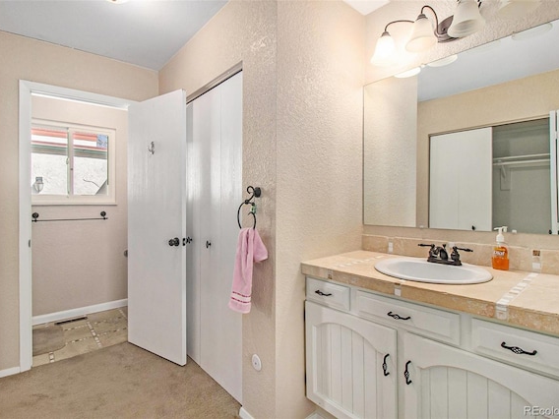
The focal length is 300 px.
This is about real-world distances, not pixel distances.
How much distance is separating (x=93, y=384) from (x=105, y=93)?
7.53 feet

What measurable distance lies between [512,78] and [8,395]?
344 centimetres

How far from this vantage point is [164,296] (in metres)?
2.37

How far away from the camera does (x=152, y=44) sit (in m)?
2.40

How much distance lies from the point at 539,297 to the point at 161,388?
2.13 meters

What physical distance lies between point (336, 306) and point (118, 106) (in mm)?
2557

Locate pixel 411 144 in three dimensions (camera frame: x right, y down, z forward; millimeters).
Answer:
(807, -400, 1877)

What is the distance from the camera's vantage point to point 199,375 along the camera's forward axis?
2.18 metres

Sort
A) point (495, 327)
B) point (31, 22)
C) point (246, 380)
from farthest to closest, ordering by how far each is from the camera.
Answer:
point (31, 22) → point (246, 380) → point (495, 327)

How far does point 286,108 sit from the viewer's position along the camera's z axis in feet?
5.18

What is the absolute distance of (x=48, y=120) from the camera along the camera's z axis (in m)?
3.14

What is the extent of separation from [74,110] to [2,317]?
2178 mm

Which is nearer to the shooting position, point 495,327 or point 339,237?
point 495,327

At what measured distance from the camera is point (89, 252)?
3346mm

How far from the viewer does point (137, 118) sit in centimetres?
259

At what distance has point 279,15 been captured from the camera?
5.04 ft

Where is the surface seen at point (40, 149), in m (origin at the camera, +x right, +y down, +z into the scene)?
(-2.53, -0.64, 3.16)

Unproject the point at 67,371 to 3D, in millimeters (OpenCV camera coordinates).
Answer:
(-1560, 1190, 2198)

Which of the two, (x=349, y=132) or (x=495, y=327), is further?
(x=349, y=132)

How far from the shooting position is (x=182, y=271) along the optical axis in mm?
2240

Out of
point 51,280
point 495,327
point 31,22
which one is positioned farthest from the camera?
point 51,280

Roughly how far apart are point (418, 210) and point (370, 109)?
0.72 metres

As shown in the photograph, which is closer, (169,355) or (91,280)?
(169,355)
